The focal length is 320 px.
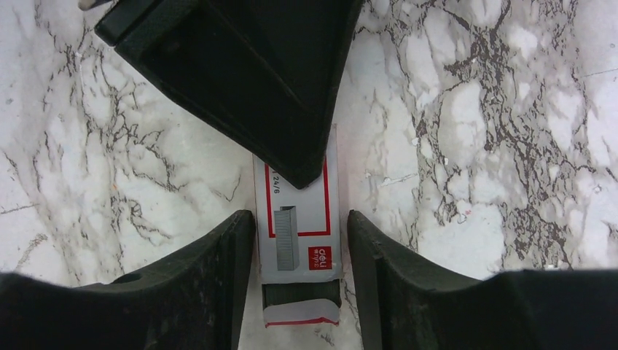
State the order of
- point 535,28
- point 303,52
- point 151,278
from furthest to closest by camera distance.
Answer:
point 535,28, point 303,52, point 151,278

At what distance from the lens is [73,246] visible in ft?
0.512

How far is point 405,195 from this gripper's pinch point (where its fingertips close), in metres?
0.052

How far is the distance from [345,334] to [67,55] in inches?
7.61

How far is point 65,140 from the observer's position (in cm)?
15.4

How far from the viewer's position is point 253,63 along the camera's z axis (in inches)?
3.58

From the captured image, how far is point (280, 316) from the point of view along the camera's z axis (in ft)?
0.456

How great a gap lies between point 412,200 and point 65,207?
171mm

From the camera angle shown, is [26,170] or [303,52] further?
[26,170]

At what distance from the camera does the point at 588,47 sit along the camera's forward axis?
148 millimetres

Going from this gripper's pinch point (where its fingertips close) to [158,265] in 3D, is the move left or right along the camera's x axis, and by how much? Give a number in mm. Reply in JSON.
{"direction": "left", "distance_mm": 35}

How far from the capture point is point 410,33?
14.9 cm

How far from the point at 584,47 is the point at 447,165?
0.085 metres

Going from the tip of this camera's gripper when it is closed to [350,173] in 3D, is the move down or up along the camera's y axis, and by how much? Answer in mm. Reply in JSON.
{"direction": "up", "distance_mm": 21}

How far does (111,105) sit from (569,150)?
0.731ft

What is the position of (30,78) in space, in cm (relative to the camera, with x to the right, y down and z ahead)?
(-13.8, -4.8, 15.4)

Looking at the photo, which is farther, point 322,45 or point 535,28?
point 535,28

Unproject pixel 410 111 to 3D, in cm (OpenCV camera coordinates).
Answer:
(4.8, -3.1, 15.1)

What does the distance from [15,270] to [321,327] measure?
156mm

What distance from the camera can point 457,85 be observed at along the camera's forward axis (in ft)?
0.491

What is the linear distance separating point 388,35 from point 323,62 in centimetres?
6.8

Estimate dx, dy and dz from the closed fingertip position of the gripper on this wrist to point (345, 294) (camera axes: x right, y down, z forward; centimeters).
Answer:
(2.2, 3.9, 0.5)

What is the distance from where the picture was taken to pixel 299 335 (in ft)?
0.510

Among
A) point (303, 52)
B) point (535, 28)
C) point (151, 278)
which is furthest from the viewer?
point (535, 28)

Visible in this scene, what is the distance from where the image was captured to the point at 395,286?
0.209 feet

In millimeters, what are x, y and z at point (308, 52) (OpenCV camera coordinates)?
(-1, -37, 95)
